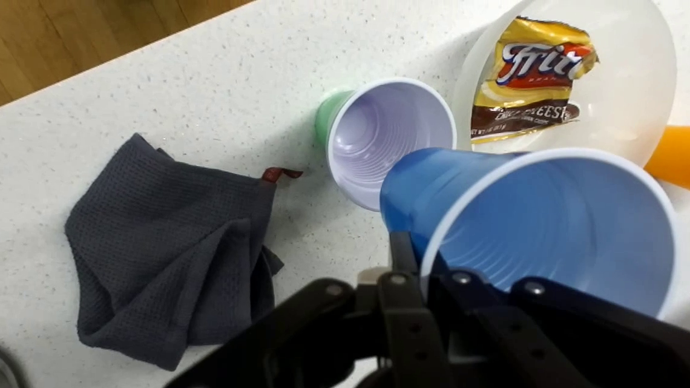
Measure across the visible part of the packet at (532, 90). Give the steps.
Actual span ≈ 11.1 cm
Endpoints: (516, 136), (556, 22)
Span in pixels = √((556 - 516)² + (136 - 22)²) = 121 px
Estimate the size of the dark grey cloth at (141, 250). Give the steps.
Actual span ≈ 18.5 cm
Endpoints: (66, 223), (273, 298)
Span in pixels = √((273 - 66)² + (298 - 223)²) = 220 px
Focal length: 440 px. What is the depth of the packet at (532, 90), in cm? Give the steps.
Depth = focal length · actual span / span in pixels = 440 · 11.1 / 121 = 40.4 cm
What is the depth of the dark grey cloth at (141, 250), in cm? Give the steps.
Depth = focal length · actual span / span in pixels = 440 · 18.5 / 220 = 37.0 cm
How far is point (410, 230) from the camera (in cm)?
17.2
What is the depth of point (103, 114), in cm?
36.3
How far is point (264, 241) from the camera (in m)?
0.434
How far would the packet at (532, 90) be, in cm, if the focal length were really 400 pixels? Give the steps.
Depth = focal length · actual span / span in pixels = 400 · 11.1 / 121 = 36.7 cm
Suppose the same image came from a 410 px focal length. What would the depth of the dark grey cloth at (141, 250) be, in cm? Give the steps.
Depth = focal length · actual span / span in pixels = 410 · 18.5 / 220 = 34.5 cm
